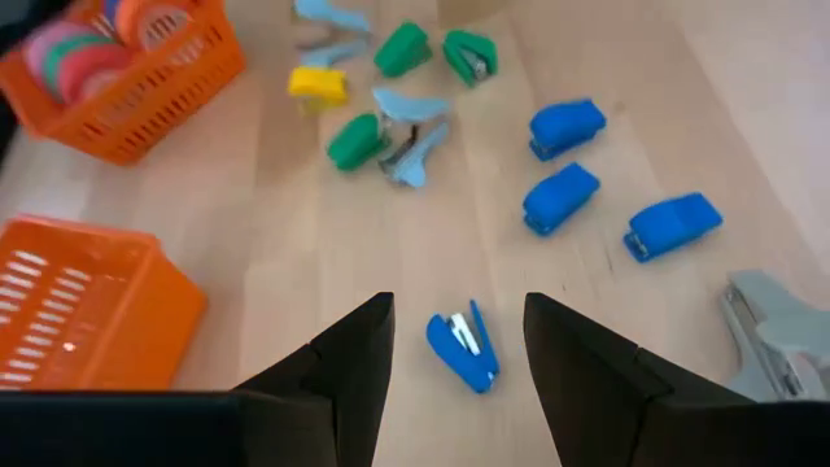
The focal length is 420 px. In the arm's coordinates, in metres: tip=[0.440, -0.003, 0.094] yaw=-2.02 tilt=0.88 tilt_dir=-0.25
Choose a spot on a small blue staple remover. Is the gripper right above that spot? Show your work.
Small blue staple remover: at (463, 350)
Going straight down, the gripper lands at: (487, 372)
Gap right in the image ≈ -0.009 m
Gap up in the image ≈ 0.010 m
Image right, in the arm's axes = (cos(yaw), sin(yaw)) = (cos(-2.02), sin(-2.02)) = (-0.434, -0.901)
Image up, in the arm's axes = (-sin(yaw), cos(yaw)) = (0.901, -0.434)
Move = gap right × image right + gap up × image up = -0.009 × (-0.434, -0.901) + 0.010 × (0.901, -0.434) = (0.013, 0.004) m
New position = tip + move = (0.440, -0.003) + (0.013, 0.004) = (0.453, 0.001) m
Distance to move = √(0.013² + 0.004²) = 0.014 m
Lined up (within 0.02 m)? 0.014 < 0.02, so yes
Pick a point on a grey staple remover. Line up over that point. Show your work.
Grey staple remover: at (772, 343)
Going straight down, the gripper lands at: (487, 372)
Gap right in the image ≈ 0.099 m
Gap up in the image ≈ 0.001 m
Image right, in the arm's axes = (cos(yaw), sin(yaw)) = (cos(-2.02), sin(-2.02)) = (-0.434, -0.901)
Image up, in the arm's axes = (-sin(yaw), cos(yaw)) = (0.901, -0.434)
Move = gap right × image right + gap up × image up = 0.099 × (-0.434, -0.901) + 0.001 × (0.901, -0.434) = (-0.042, -0.090) m
New position = tip + move = (0.440, -0.003) + (-0.042, -0.090) = (0.398, -0.093) m
Distance to move = √((-0.042)² + (-0.090)²) = 0.099 m
Lined up before moving (within 0.02 m)? 0.099 ≥ 0.02, so no
